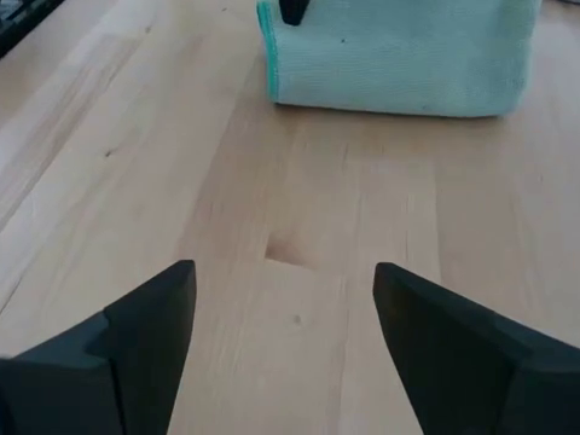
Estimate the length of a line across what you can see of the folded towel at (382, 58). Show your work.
Actual size ~ 17.9 cm
Edges: (267, 58), (527, 58)
Size in pixels = 527 - 267 = 260 px
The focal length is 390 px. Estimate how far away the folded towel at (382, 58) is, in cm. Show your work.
Depth = focal length * actual size / size in pixels = 390 * 17.9 / 260 = 26.8 cm
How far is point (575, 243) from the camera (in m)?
0.233
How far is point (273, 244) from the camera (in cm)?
21.8
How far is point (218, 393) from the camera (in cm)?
17.1
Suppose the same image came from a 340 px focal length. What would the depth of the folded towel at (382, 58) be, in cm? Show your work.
Depth = focal length * actual size / size in pixels = 340 * 17.9 / 260 = 23.4 cm
